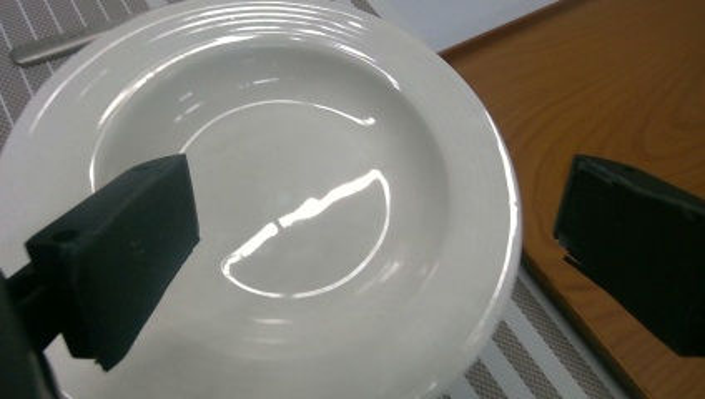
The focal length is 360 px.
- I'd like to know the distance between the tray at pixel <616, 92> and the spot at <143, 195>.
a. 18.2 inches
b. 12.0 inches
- b
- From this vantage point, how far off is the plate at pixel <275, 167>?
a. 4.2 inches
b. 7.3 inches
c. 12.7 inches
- b
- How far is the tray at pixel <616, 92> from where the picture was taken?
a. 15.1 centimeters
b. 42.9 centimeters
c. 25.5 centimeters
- c
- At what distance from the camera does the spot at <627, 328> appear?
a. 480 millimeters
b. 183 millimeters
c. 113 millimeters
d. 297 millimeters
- b
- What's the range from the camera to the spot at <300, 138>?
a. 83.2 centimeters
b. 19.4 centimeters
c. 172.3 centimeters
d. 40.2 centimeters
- b
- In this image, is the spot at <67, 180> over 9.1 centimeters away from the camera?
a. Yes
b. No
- a
